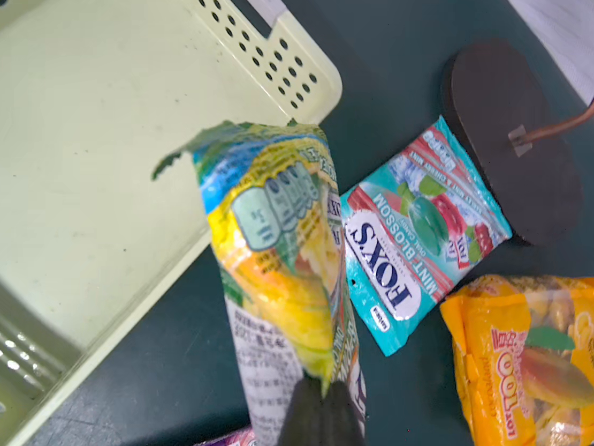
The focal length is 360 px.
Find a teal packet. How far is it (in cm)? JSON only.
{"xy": [425, 222], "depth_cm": 33.7}
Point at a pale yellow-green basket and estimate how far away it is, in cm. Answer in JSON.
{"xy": [22, 45], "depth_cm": 25.9}
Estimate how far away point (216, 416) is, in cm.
27.9
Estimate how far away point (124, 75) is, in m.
0.28
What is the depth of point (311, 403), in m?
0.08
